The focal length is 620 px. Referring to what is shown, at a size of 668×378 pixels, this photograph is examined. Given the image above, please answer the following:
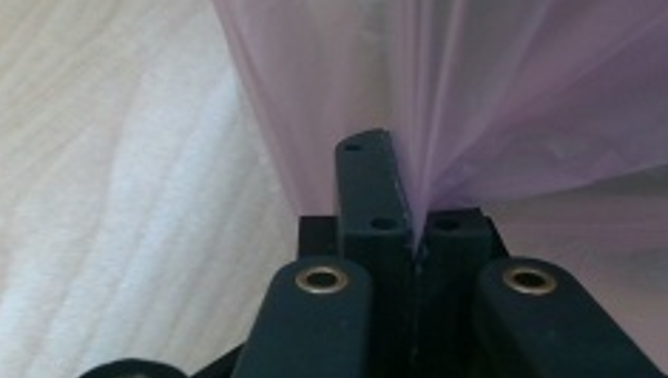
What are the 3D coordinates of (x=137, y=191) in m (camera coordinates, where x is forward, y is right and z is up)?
(0.167, -0.053, -0.001)

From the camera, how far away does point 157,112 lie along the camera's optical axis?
17.9 centimetres

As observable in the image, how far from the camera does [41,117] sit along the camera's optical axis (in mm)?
176

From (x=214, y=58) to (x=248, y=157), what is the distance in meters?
0.037

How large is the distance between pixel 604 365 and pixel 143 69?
159 mm

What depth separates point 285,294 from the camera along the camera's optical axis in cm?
7.5

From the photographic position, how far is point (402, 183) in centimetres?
10.6

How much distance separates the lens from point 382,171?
105 millimetres

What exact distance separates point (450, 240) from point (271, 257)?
0.081 m

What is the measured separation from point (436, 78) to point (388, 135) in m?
0.019

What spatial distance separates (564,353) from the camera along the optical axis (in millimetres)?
64

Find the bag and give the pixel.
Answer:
(589,18)

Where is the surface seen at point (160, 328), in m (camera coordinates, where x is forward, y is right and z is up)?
(0.151, -0.042, -0.034)

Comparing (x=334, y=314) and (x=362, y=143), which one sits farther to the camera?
(x=362, y=143)

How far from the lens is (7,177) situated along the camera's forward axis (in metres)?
0.167

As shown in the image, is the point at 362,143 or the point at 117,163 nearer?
the point at 362,143

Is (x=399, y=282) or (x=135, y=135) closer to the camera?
(x=399, y=282)

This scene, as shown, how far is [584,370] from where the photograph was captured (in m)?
0.061
